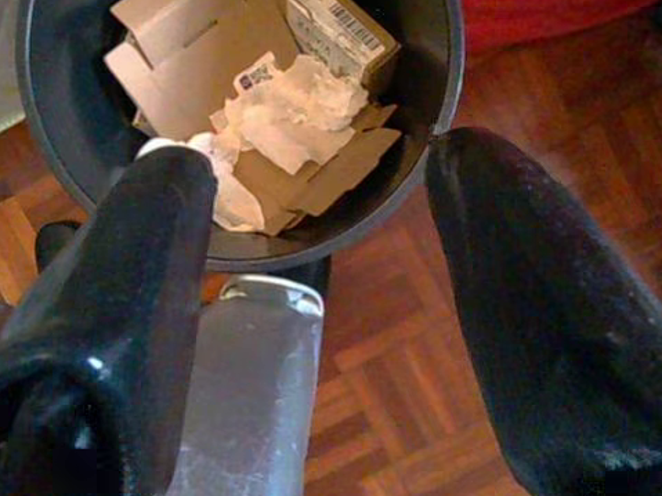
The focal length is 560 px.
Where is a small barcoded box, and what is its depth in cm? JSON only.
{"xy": [332, 18], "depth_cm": 47.2}
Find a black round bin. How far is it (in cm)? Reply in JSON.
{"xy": [43, 68], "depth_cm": 39.1}
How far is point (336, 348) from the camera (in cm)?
65.4
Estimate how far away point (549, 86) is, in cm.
63.5
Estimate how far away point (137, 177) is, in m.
0.08
